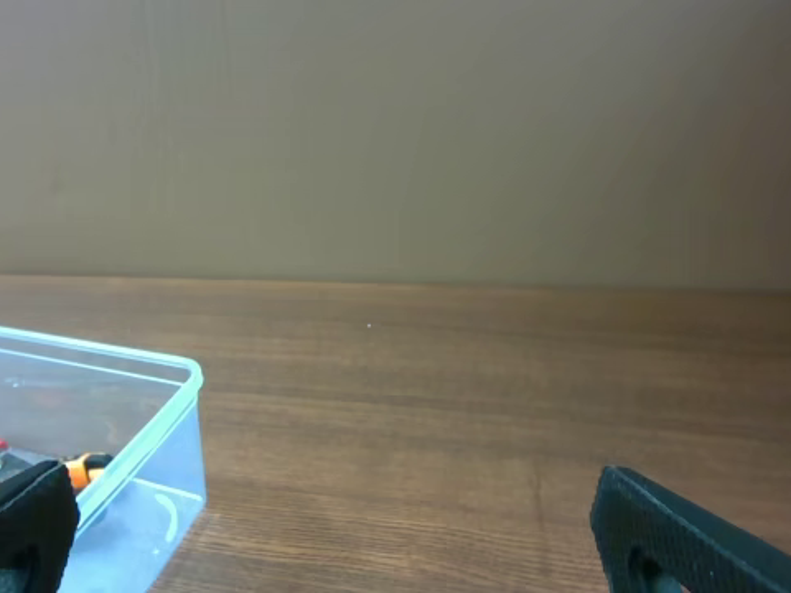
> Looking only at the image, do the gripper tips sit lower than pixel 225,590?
No.
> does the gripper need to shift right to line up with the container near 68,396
No.
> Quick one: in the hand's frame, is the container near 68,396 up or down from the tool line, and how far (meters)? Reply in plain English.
In the end effector's frame, the vertical correction needed to align with the container near 68,396 is 0.15 m down.
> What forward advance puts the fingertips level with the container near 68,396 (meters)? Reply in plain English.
The approach depth from the fingertips to the container near 68,396 is about 0.24 m.
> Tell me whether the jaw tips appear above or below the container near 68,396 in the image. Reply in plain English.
The jaw tips appear below the container near 68,396 in the image.
